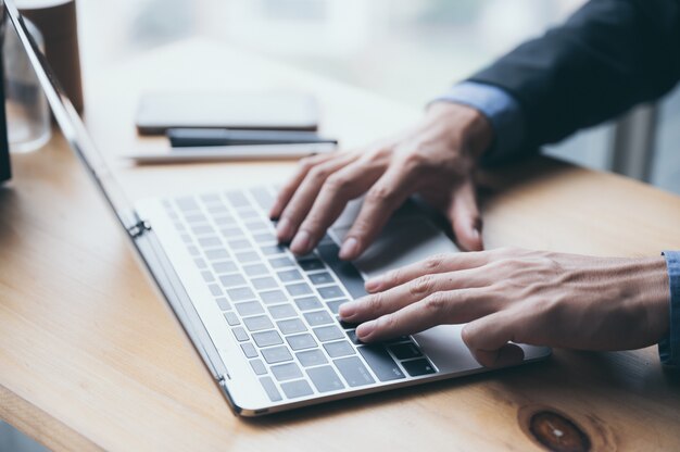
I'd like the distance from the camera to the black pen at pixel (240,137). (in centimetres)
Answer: about 97.3 cm
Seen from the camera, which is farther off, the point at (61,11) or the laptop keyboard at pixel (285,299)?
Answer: the point at (61,11)
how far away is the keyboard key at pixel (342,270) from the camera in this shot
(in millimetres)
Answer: about 807 mm
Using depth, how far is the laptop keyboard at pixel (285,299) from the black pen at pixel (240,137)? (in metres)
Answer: about 0.240 m
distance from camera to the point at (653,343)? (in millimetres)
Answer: about 723 mm
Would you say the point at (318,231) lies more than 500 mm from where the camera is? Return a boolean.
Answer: true
